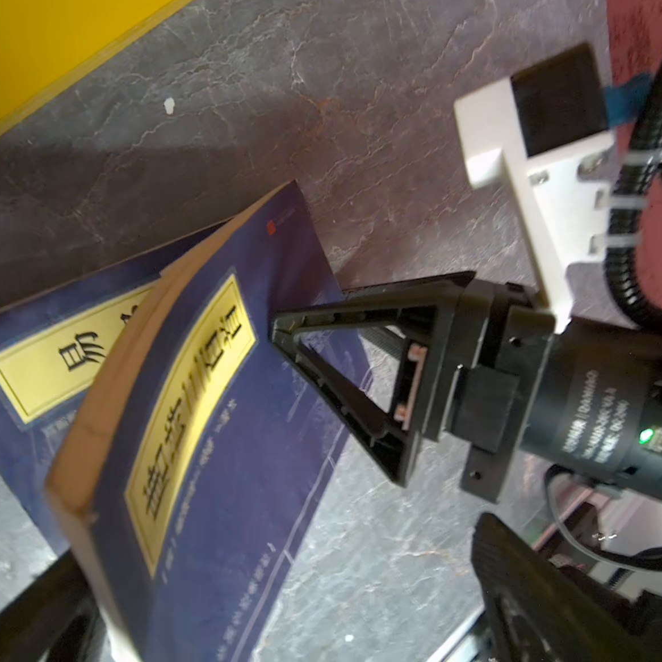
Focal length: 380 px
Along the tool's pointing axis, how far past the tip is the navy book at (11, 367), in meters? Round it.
0.07 meters.

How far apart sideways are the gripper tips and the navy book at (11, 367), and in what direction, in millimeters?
Estimate: 114 millimeters left.

